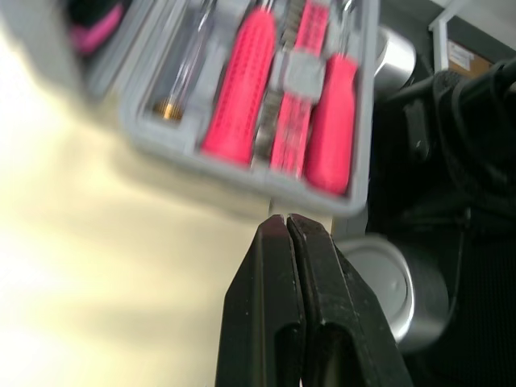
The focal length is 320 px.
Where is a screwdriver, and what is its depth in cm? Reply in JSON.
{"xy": [228, 141], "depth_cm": 14.7}
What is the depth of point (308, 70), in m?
0.183
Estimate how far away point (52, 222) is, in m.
0.130
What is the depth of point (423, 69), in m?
0.319
